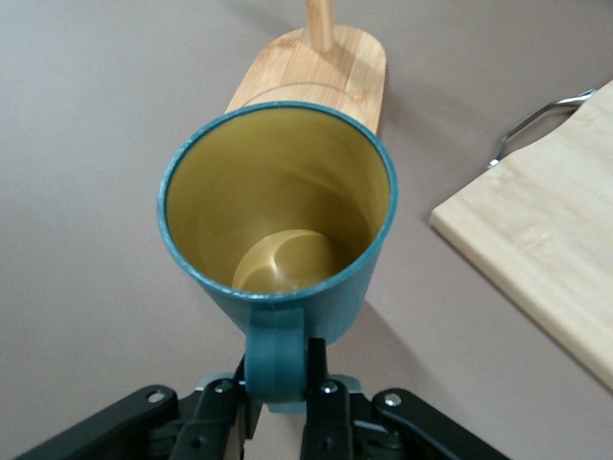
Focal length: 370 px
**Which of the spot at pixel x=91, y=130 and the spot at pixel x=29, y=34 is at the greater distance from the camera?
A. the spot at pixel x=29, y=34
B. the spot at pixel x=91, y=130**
A

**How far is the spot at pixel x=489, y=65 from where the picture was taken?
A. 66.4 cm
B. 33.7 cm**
B

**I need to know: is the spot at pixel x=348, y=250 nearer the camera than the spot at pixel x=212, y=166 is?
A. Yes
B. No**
B

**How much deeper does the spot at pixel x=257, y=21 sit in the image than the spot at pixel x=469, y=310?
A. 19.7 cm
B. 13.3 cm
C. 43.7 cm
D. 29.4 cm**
A

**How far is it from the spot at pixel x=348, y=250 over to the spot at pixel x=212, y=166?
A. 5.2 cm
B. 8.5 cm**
B

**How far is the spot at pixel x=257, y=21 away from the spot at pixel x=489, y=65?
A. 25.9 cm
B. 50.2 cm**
A

